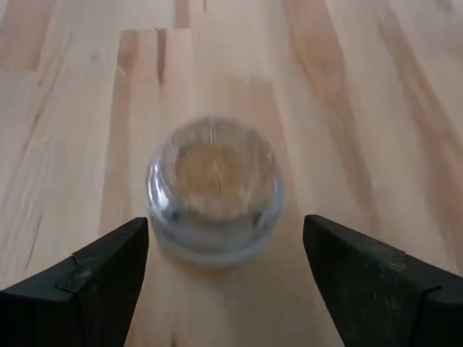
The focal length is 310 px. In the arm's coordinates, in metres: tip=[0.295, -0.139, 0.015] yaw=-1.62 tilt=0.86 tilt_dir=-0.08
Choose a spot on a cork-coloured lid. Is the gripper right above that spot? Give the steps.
Cork-coloured lid: pixel (214, 188)
Where the gripper would land: (222, 230)
Offset right in the image: about -0.006 m
Offset up in the image: about 0.000 m
Image right, in the arm's axes = (cos(yaw), sin(yaw)) = (cos(-1.62), sin(-1.62)) = (-0.049, -0.999)
Image up, in the arm's axes = (-sin(yaw), cos(yaw)) = (0.999, -0.049)
Move = offset right * image right + offset up * image up = -0.006 * (-0.049, -0.999) + 0.000 * (0.999, -0.049) = (0.000, 0.006) m
New position = tip + move = (0.295, -0.139) + (0.000, 0.006) = (0.295, -0.133) m
Distance to move = sqrt(0.000^2 + 0.006^2) = 0.006 m
Lined up (within 0.02 m)? 0.006 < 0.02, so yes
